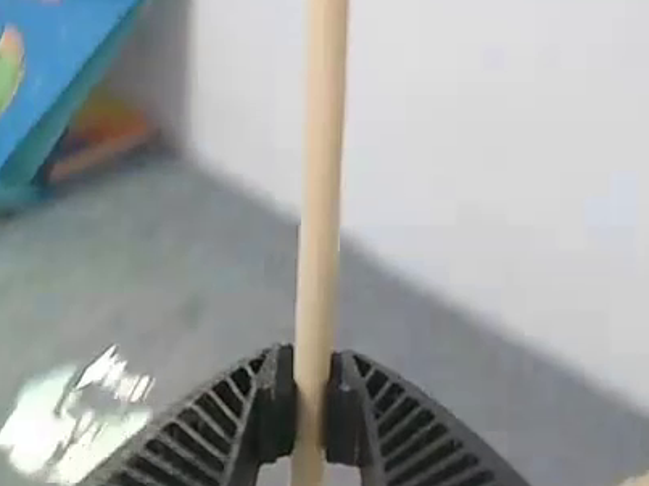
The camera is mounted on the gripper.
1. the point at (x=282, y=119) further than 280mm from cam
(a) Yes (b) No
a
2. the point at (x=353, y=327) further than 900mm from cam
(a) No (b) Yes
a
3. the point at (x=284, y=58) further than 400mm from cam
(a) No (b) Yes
b
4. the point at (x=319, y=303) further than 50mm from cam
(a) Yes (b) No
a
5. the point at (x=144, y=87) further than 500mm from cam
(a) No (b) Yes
b
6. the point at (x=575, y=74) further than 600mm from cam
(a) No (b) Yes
a
